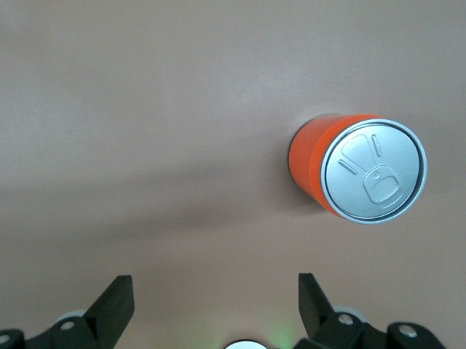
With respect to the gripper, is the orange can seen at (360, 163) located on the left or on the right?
Right.

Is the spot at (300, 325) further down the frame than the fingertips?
Yes.

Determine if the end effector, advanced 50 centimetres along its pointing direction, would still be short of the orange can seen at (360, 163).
No.

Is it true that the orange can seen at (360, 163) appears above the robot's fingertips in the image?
Yes.

